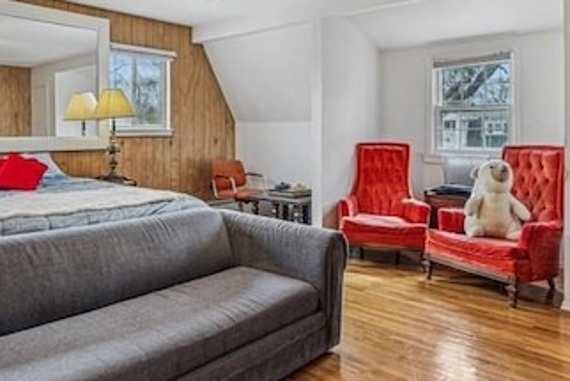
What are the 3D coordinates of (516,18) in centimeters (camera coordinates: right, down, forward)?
(186, -144, 456)

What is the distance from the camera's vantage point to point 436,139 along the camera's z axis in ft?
17.8

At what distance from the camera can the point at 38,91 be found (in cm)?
425

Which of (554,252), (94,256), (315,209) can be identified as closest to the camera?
(94,256)

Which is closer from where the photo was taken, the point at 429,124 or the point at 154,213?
the point at 154,213

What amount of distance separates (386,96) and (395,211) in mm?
1348

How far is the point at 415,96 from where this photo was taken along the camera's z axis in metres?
5.47

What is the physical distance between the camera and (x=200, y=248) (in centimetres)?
282

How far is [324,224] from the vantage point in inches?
196

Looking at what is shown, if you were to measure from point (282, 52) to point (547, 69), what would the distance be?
2.31 metres

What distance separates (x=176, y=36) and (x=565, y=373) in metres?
4.50

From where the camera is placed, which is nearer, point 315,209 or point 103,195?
point 103,195

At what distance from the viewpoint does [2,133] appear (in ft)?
13.2

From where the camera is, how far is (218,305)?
228cm

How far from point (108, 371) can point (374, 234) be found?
3314 millimetres

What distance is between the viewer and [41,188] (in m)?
3.52

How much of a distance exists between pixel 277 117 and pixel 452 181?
1.96 meters

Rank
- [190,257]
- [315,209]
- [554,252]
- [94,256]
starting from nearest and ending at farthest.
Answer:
[94,256] → [190,257] → [554,252] → [315,209]

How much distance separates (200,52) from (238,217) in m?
3.30

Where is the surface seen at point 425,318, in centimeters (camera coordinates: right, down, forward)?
(84, 78, 347)

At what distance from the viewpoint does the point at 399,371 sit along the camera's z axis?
2.71 m

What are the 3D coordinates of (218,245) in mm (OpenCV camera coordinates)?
(-395, 310, 2947)

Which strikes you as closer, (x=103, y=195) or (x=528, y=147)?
(x=103, y=195)
